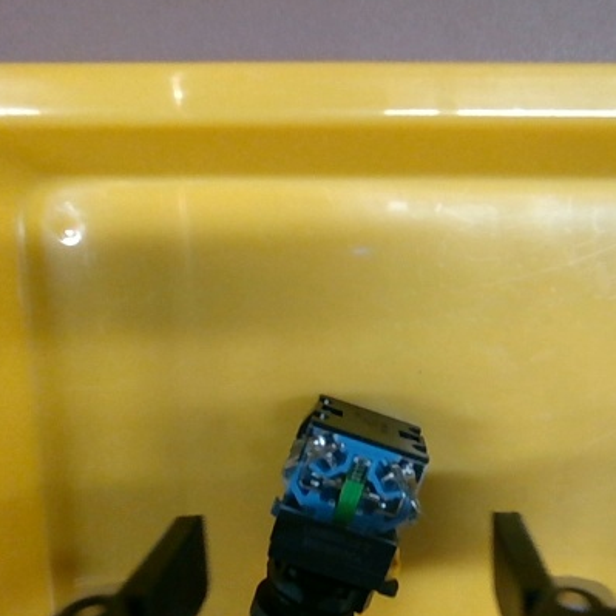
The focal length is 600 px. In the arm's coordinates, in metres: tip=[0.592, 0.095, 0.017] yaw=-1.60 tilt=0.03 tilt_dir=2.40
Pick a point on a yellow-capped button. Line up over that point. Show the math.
Yellow-capped button: pixel (354, 479)
Going straight down, the gripper lands at: (348, 536)
Gap right in the image ≈ 0.002 m
Gap up in the image ≈ 0.021 m
Image right, in the arm's axes = (cos(yaw), sin(yaw)) = (cos(-1.60), sin(-1.60)) = (-0.029, -1.000)
Image up, in the arm's axes = (-sin(yaw), cos(yaw)) = (1.000, -0.029)
Move = gap right × image right + gap up × image up = 0.002 × (-0.029, -1.000) + 0.021 × (1.000, -0.029) = (0.021, -0.003) m
Target = tip + move = (0.592, 0.095) + (0.021, -0.003) = (0.613, 0.092) m
Distance to move = √(0.021² + (-0.003)²) = 0.021 m
Lined up to begin with (within 0.02 m)? 0.021 ≥ 0.02, so no
